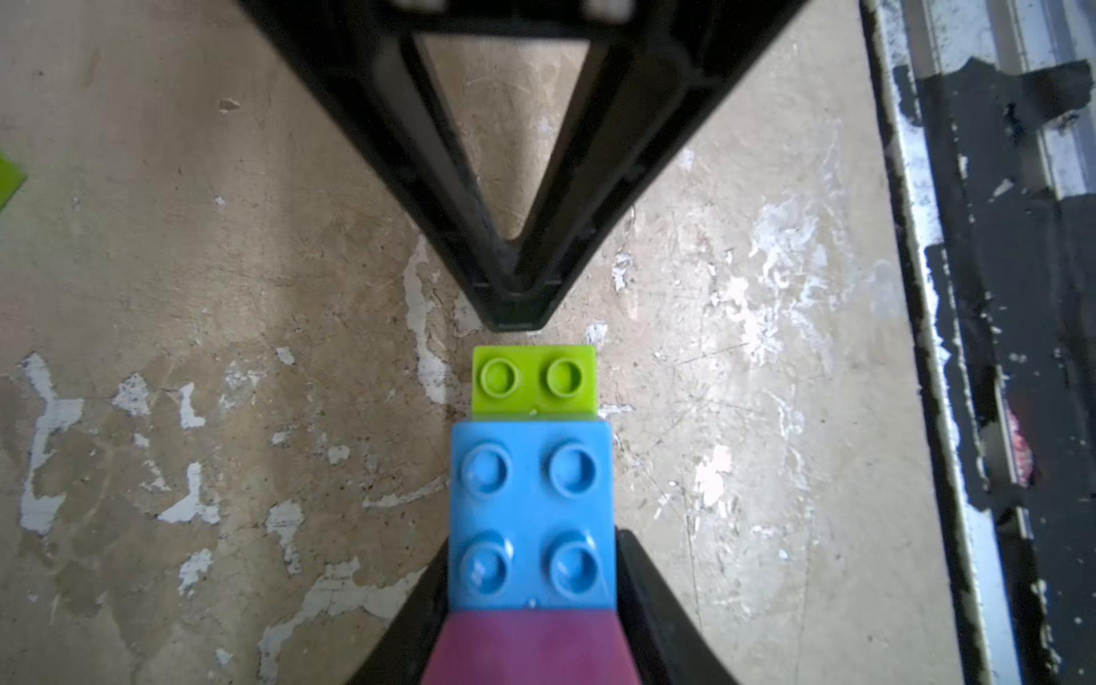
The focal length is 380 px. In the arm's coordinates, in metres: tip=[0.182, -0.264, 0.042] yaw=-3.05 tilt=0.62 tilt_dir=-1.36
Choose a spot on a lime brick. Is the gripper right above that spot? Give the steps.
Lime brick: at (534, 380)
Going straight down, the gripper lands at: (544, 553)
Offset right in the picture ≈ -0.001 m
Offset up in the picture ≈ 0.040 m
Picture right, in the arm's axes = (cos(yaw), sin(yaw)) = (cos(-3.05), sin(-3.05)) = (-0.996, -0.091)
Picture up, in the arm's axes = (-sin(yaw), cos(yaw)) = (0.091, -0.996)
Move = offset right × picture right + offset up × picture up = -0.001 × (-0.996, -0.091) + 0.040 × (0.091, -0.996) = (0.005, -0.040) m
Goal = tip + move = (0.182, -0.264) + (0.005, -0.040) = (0.187, -0.304) m
Distance to move = √(0.005² + (-0.040)²) = 0.040 m
Lined up (within 0.02 m)? 0.040 ≥ 0.02, so no
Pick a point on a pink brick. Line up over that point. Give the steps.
Pink brick: at (528, 647)
Going straight down, the gripper lands at: (544, 553)
Offset right in the picture ≈ 0.000 m
Offset up in the picture ≈ -0.001 m
Picture right, in the arm's axes = (cos(yaw), sin(yaw)) = (cos(-3.05), sin(-3.05)) = (-0.996, -0.091)
Picture up, in the arm's axes = (-sin(yaw), cos(yaw)) = (0.091, -0.996)
Move = offset right × picture right + offset up × picture up = 0.000 × (-0.996, -0.091) + (-0.001) × (0.091, -0.996) = (0.000, 0.001) m
Goal = tip + move = (0.182, -0.264) + (0.000, 0.001) = (0.182, -0.263) m
Distance to move = √(0.000² + 0.001²) = 0.001 m
Lined up before the move (within 0.02 m)? 0.001 < 0.02, so yes
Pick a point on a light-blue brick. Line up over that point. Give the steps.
Light-blue brick: at (531, 515)
Going straight down, the gripper lands at: (544, 553)
Offset right in the picture ≈ -0.001 m
Offset up in the picture ≈ 0.015 m
Picture right, in the arm's axes = (cos(yaw), sin(yaw)) = (cos(-3.05), sin(-3.05)) = (-0.996, -0.091)
Picture up, in the arm's axes = (-sin(yaw), cos(yaw)) = (0.091, -0.996)
Move = offset right × picture right + offset up × picture up = -0.001 × (-0.996, -0.091) + 0.015 × (0.091, -0.996) = (0.002, -0.015) m
Goal = tip + move = (0.182, -0.264) + (0.002, -0.015) = (0.184, -0.279) m
Distance to move = √(0.002² + (-0.015)²) = 0.015 m
Lined up before the move (within 0.02 m)? 0.015 < 0.02, so yes
